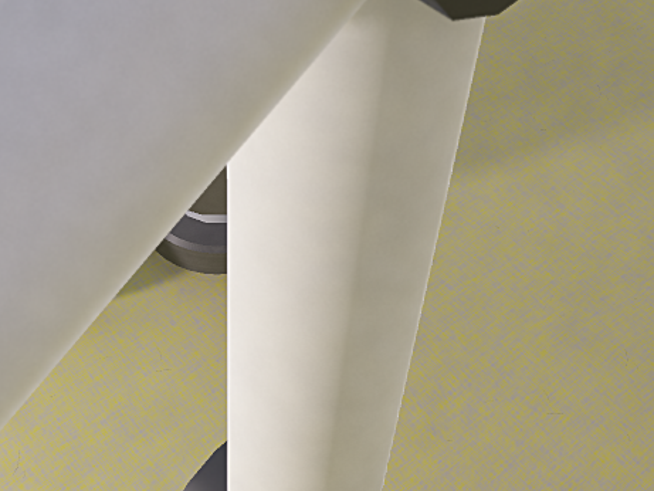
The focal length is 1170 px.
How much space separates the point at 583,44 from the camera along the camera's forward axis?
111.9 centimetres

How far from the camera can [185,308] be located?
2.956 ft

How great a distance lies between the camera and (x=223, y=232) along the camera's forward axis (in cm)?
90.5

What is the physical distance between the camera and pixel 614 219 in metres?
0.986

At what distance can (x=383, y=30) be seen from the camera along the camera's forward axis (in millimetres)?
272

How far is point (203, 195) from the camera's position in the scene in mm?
859

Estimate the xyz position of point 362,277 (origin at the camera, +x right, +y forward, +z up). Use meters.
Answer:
(0.010, 0.349, -0.009)

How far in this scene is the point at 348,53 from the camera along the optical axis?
278 mm

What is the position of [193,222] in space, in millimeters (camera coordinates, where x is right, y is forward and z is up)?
(-105, 910, 18)

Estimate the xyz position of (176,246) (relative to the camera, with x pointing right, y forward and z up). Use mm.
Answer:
(-117, 901, -1)

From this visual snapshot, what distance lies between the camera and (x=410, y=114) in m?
0.299

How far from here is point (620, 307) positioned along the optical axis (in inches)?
36.59
